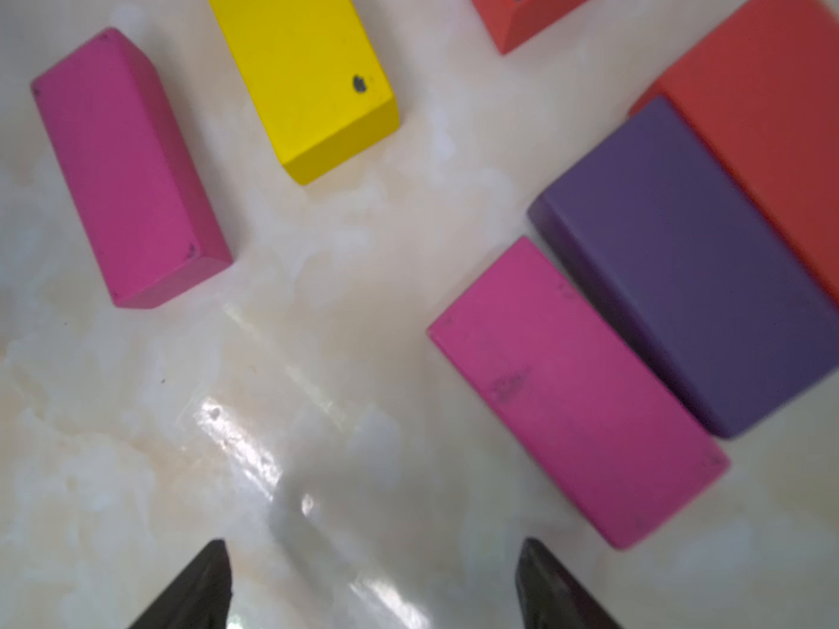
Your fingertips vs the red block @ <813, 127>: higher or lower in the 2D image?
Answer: Lower
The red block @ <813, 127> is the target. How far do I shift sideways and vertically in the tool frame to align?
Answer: Right 8.3 cm, up 8.8 cm
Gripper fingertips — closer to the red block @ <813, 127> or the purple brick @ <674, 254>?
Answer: The purple brick
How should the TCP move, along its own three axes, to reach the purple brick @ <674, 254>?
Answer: Right 5.9 cm, up 6.6 cm, forward 1.6 cm
